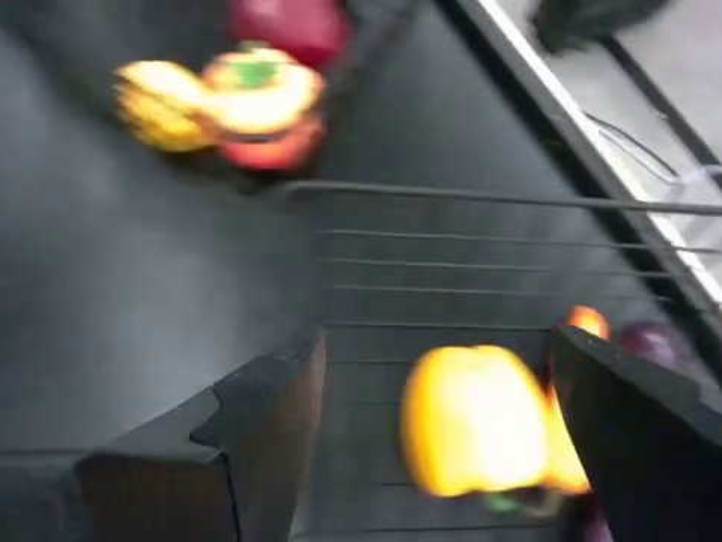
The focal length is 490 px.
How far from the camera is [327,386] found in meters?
0.32

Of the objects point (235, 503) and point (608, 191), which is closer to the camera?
point (235, 503)

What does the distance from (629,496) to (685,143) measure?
177.2 centimetres

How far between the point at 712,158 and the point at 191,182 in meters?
1.68

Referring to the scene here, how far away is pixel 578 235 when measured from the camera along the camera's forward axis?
37.0cm

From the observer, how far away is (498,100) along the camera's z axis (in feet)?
1.35

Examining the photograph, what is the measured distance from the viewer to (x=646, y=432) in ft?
0.23

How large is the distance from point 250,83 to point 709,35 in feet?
6.69

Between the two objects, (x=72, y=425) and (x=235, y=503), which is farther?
(x=72, y=425)

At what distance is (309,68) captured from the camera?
377 millimetres

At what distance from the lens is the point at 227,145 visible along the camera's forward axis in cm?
33.9

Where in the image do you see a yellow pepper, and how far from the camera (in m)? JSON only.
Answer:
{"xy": [474, 419], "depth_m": 0.252}

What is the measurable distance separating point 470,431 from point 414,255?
143 mm

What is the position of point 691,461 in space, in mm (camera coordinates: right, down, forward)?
(43, 25, 61)

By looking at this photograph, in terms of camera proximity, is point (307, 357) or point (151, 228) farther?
point (151, 228)

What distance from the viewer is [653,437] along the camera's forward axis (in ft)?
0.22

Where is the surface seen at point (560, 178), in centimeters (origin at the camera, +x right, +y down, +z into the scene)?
(16.2, -7.5, 38.7)

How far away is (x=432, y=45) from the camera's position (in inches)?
16.98
